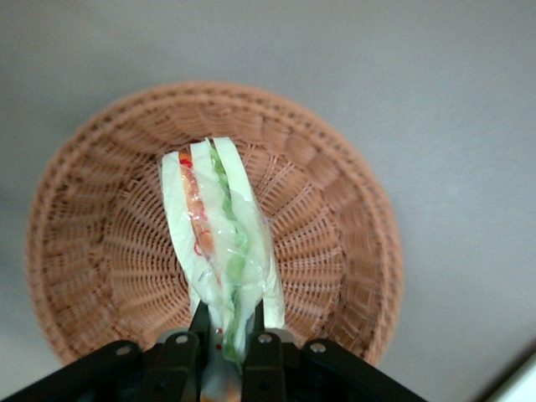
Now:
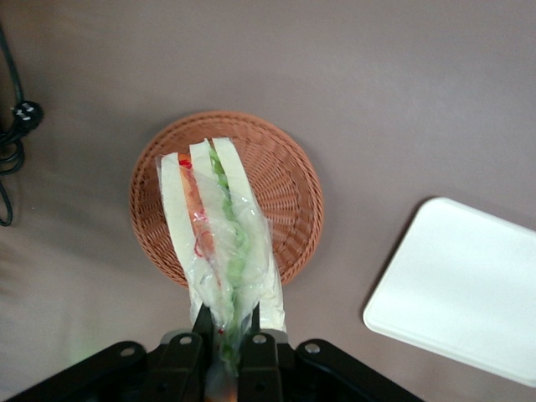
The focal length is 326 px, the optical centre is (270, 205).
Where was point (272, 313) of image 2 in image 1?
moved
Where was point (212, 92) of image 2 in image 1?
[239, 58]
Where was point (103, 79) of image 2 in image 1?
out of view
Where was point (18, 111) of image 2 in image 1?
out of view
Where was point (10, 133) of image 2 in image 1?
out of view
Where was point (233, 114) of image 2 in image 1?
[274, 99]
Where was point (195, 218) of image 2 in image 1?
moved
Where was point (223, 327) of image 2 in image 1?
moved
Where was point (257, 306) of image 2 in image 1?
moved
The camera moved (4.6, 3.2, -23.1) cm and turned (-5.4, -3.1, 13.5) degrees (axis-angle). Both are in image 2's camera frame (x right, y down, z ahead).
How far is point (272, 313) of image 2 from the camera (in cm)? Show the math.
In image 1: it moved, so can't triangulate
Depth by eye: about 14.3 cm
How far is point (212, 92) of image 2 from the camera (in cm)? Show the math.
In image 1: (239, 58)
Lens distortion: small
Without the rotation = (239, 58) rotated by (5.4, 3.1, -13.5) degrees = (217, 31)
Disparity in y = 31 - 92 = -61 px
Pixels from centre = 31 - 205 = -174 px
Depth = (focal length * move down - pixels from centre * move ahead) / disparity = (326 * 3.2 - (-174) * (-23.1)) / (-61) = (1043.2 - 4019.4) / (-61) = -2976.2 / (-61) = 48.8 cm
